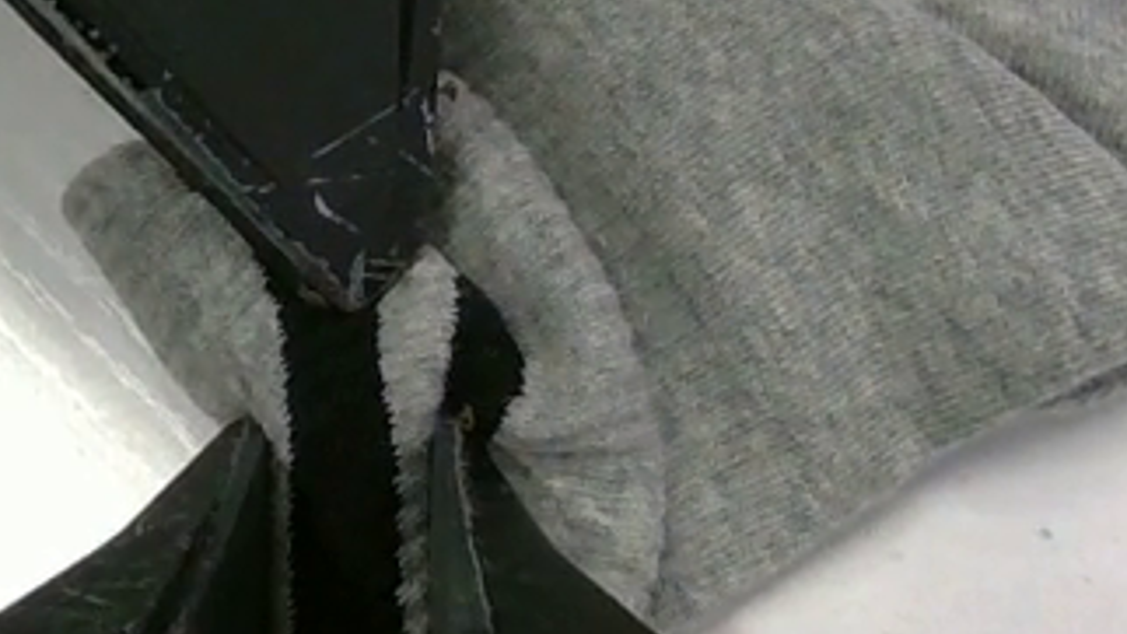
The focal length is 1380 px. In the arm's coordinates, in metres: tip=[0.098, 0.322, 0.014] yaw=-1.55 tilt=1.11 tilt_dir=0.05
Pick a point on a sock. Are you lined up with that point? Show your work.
Sock: pixel (897, 78)
Spot straight below the gripper: (350, 460)
Gap right in the picture ≈ 0.062 m
Gap up in the picture ≈ 0.043 m
Picture right, in the arm's axes = (cos(yaw), sin(yaw)) = (cos(-1.55), sin(-1.55)) = (0.021, -1.000)
Picture up, in the arm's axes = (-sin(yaw), cos(yaw)) = (1.000, 0.021)
Move = gap right × picture right + gap up × picture up = 0.062 × (0.021, -1.000) + 0.043 × (1.000, 0.021) = (0.044, -0.061) m
Target = tip + move = (0.098, 0.322) + (0.044, -0.061) = (0.142, 0.261) m
Length of the move = √(0.044² + (-0.061)²) = 0.075 m
Lined up (within 0.02 m)? 0.075 ≥ 0.02, so no
